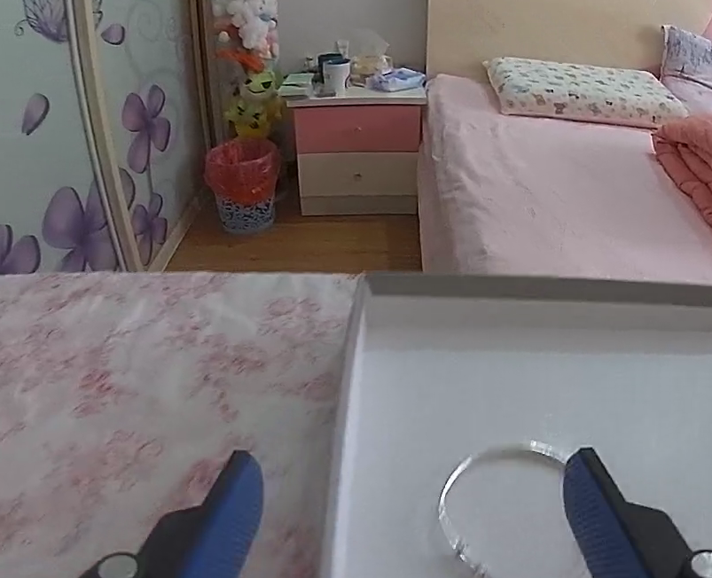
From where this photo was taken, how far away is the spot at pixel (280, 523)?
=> Around 8.1 inches.
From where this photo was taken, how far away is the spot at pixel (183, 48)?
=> Around 71.9 inches.
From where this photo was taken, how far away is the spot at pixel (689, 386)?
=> Around 10.0 inches.
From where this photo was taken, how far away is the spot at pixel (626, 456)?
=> Around 8.7 inches.
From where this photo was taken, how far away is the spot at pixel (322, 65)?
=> Around 73.1 inches.
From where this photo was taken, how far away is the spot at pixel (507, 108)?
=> Around 62.6 inches.
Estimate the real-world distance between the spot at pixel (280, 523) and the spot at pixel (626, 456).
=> Around 6.2 inches.
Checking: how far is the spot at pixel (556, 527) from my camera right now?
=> Around 7.7 inches.
